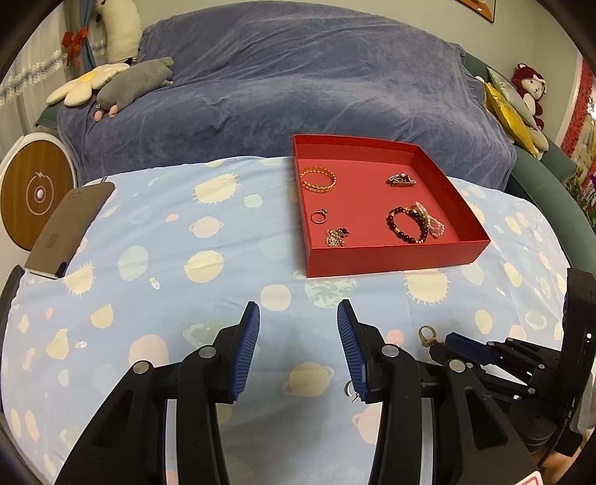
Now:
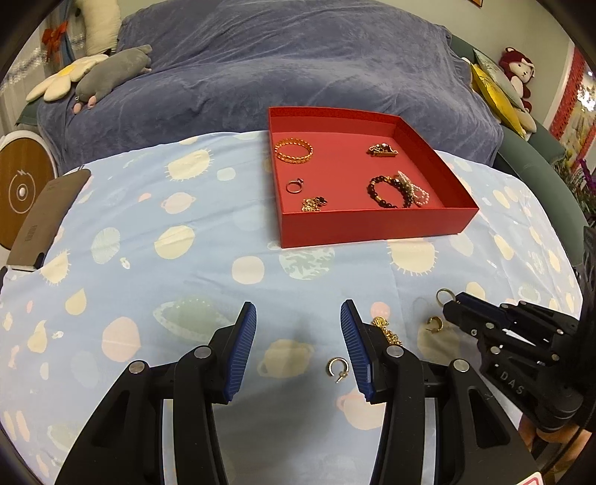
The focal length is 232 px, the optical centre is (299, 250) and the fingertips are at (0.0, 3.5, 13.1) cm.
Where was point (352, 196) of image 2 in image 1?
[372, 227]
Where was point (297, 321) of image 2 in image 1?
[319, 345]
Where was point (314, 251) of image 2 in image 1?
[338, 282]
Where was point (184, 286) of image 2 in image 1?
[214, 309]
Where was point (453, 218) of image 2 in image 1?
[466, 249]
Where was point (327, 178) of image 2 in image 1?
[349, 209]
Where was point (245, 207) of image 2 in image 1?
[271, 236]
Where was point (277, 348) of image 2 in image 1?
[301, 370]
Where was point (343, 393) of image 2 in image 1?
[358, 411]
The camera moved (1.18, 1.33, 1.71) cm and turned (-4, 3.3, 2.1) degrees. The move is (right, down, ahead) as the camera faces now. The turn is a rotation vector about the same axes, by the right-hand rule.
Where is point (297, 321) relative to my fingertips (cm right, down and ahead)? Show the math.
Match in image 1: (319, 345)
Lens distortion: too large to triangulate
Estimated depth ≈ 18.5 cm
Right of the camera = (x − centre x) × depth / focal length = (297 − 299) × 18.5 / 232 = -0.2 cm
Down from the camera = (y − centre y) × depth / focal length = (321 − 250) × 18.5 / 232 = 5.7 cm
From the fingertips = (right, down, depth) − fingertips = (-0.2, 5.7, 18.5) − (0.0, 3.5, 13.1) = (-0.2, 2.2, 5.4) cm
Between the fingers? no
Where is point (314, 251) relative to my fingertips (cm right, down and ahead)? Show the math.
Match in image 1: (338, 282)
Lens distortion: small
Without the rotation = (338, 282) rotated by (4, -3.3, -2.1) degrees = (325, 264)
Shift in y = 264 − 251 = 13 px
Pixels from centre = 264 − 250 = 14 px
Depth = (focal length × move down − pixels from centre × move ahead) / shift = (232 × 1.33 − 14 × 1.71) / 13 = (308.56 − 23.94) / 13 = 284.62 / 13 = 21.9 cm
Right of the camera = (x − centre x) × depth / focal length = (314 − 299) × 21.9 / 232 = 1.4 cm
Down from the camera = (y − centre y) × depth / focal length = (251 − 250) × 21.9 / 232 = 0.1 cm
From the fingertips = (right, down, depth) − fingertips = (1.4, 0.1, 21.9) − (0.0, 3.5, 13.1) = (1.4, -3.4, 8.8) cm
Between the fingers? no
